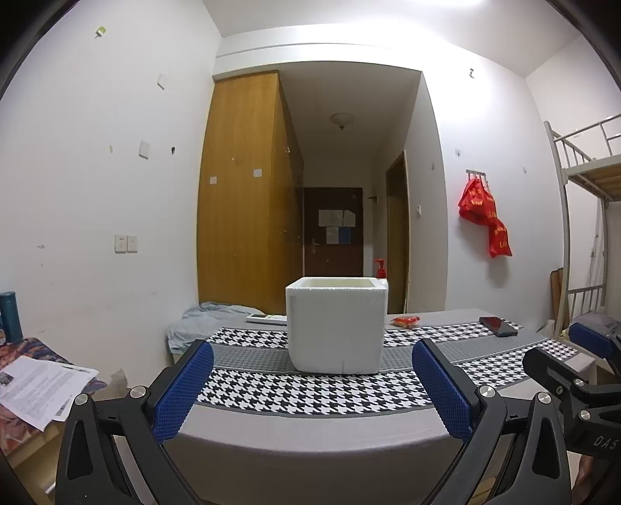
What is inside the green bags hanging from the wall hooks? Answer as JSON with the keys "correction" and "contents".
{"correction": "the bags hanging on the wall are red, not green", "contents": "not visible"}
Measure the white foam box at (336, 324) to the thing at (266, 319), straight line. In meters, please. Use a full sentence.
The distance separating the white foam box at (336, 324) and the thing at (266, 319) is roughly 0.375 m.
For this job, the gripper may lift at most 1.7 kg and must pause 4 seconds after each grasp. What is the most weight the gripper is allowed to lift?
The gripper may lift at most 1.7 kg.
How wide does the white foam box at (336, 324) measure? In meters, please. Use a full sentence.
The breadth of the white foam box at (336, 324) is about 0.172 m.
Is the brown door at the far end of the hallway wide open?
No, it is closed.
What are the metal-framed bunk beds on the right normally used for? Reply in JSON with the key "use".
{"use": "sleeping, with one bed stacked above another"}
